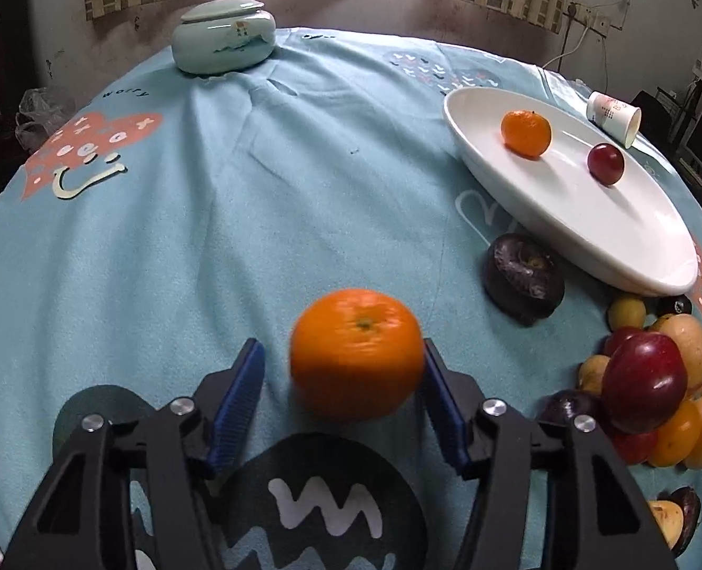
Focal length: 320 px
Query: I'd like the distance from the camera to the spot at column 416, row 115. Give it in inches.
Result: 9.9
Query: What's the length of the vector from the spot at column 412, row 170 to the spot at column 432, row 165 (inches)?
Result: 0.7
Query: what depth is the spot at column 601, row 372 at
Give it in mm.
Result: 108
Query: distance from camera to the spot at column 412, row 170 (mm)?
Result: 203
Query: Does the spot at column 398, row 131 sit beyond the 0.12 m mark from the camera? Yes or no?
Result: Yes.
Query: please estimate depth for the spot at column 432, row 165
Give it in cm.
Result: 20.6
